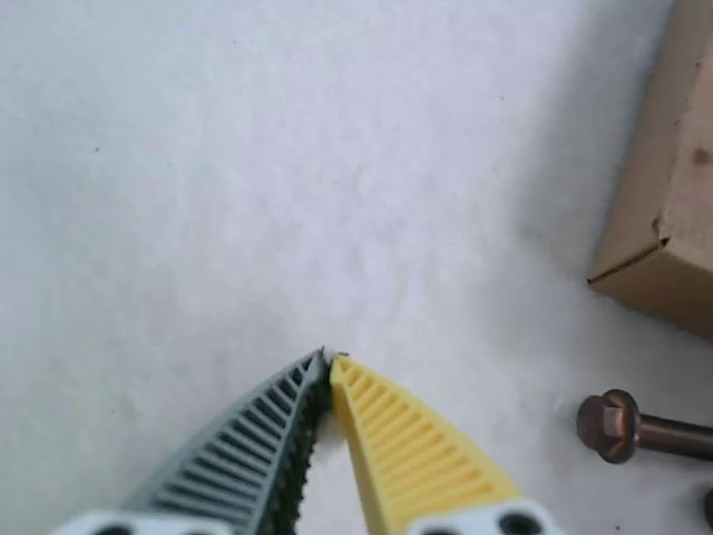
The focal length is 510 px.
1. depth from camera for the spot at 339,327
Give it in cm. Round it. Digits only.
15
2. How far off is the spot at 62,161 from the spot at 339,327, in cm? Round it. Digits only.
10
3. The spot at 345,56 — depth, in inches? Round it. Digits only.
7
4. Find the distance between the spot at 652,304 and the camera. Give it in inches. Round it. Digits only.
6
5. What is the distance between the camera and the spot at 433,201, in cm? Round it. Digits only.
16
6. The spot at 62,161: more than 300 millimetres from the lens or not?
no
